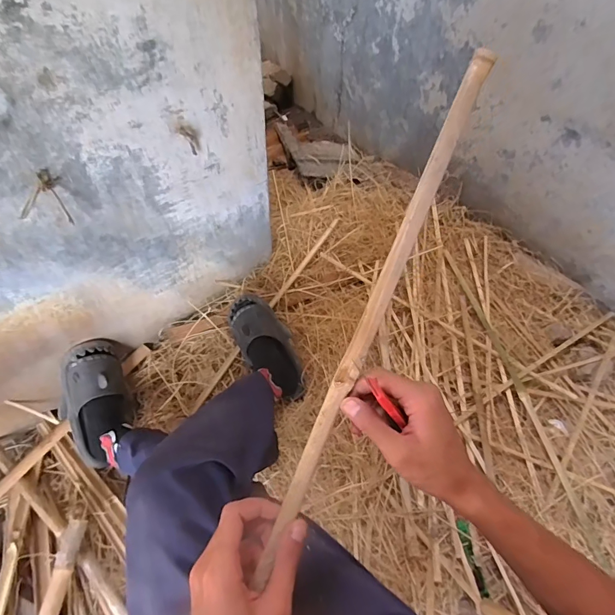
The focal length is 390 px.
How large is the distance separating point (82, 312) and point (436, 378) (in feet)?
2.740

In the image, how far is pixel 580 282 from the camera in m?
1.174

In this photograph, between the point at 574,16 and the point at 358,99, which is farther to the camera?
the point at 358,99

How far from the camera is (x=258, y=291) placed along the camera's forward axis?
3.640 feet

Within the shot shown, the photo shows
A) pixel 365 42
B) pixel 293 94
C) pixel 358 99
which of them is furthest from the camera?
pixel 293 94

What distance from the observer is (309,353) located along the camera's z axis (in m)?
0.995

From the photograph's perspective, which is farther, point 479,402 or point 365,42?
point 365,42

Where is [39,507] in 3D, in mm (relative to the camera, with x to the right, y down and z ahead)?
(-561, 418, 818)

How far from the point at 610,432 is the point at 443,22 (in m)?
1.174

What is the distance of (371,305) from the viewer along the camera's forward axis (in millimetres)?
372

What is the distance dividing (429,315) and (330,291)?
0.285m

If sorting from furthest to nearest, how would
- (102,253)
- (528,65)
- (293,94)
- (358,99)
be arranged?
(293,94) > (358,99) > (528,65) > (102,253)

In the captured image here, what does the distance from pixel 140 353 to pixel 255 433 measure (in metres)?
0.514

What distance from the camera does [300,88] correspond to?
1.707 m

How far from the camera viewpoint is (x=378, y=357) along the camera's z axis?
101.2 centimetres

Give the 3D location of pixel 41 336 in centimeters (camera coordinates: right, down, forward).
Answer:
(-54.8, 5.9, 80.6)

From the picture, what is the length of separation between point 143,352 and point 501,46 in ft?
4.084

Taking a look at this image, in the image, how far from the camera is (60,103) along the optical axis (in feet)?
1.854

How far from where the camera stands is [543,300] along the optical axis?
44.63 inches

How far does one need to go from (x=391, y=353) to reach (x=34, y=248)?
0.814 m

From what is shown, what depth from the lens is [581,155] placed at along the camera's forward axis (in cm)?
101.8

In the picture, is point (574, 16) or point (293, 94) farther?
point (293, 94)

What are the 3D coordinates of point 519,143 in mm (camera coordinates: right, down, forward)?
(611, -473, 1126)
